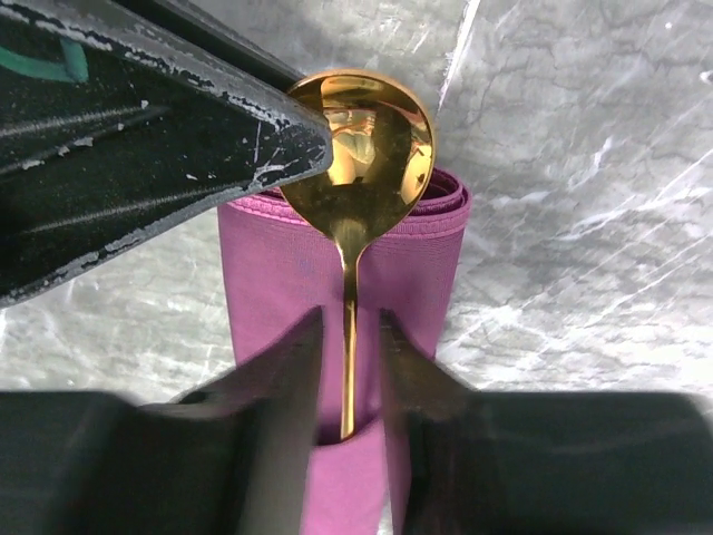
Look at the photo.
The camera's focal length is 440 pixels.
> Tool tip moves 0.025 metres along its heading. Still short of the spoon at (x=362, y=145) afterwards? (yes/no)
no
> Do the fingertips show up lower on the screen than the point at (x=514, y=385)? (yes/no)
no
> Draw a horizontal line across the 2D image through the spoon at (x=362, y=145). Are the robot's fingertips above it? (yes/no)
no
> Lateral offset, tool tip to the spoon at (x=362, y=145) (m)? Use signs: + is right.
+0.005
